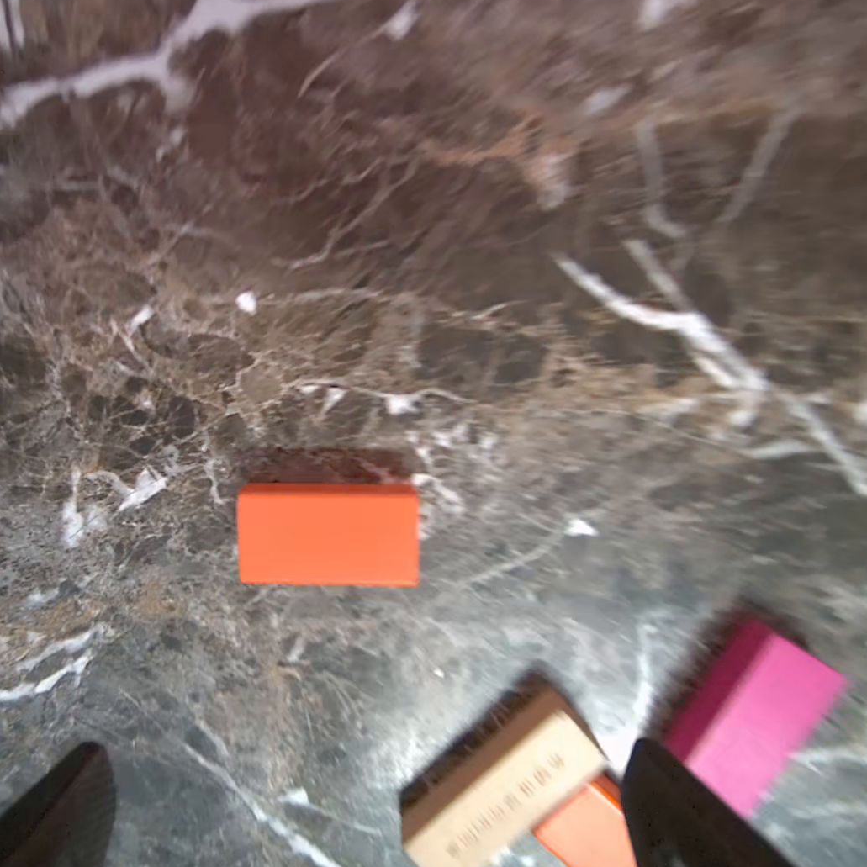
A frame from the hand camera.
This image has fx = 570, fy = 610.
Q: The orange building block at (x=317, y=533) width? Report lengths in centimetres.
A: Roughly 3.1 centimetres.
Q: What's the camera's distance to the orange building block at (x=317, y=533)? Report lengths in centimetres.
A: It's roughly 18.6 centimetres from the lens.
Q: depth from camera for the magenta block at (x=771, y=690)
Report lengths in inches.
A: The magenta block at (x=771, y=690) sits about 7.4 inches away.
